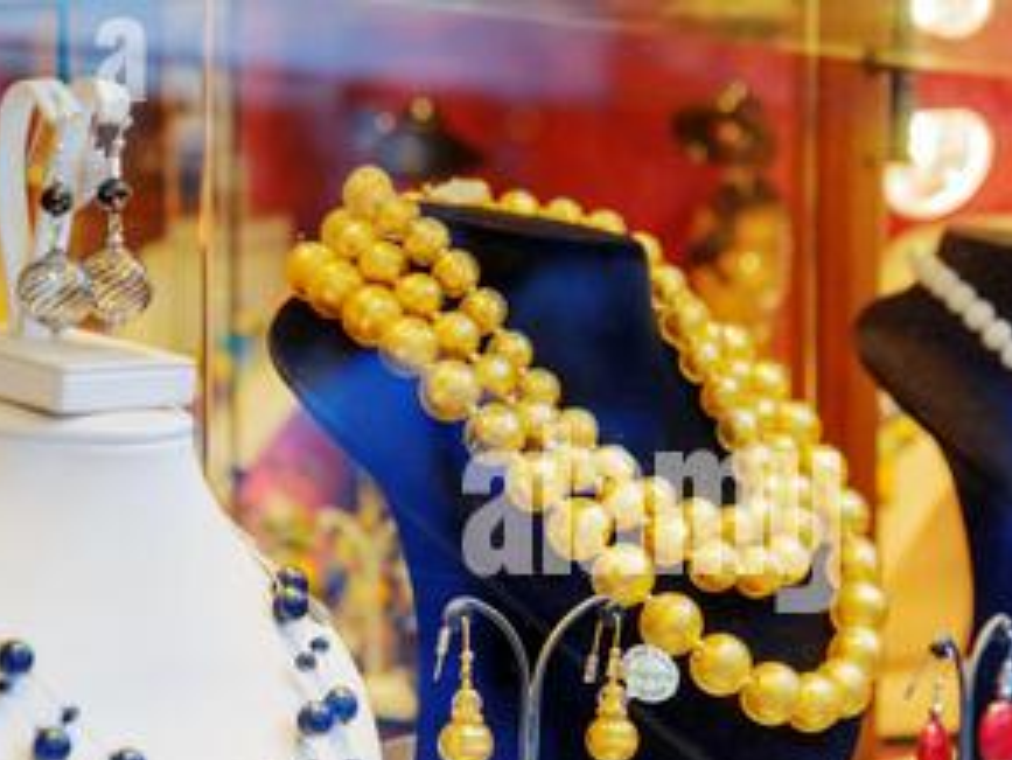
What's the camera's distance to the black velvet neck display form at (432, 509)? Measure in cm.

102.7

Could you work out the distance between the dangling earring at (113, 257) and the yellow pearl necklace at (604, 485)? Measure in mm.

158

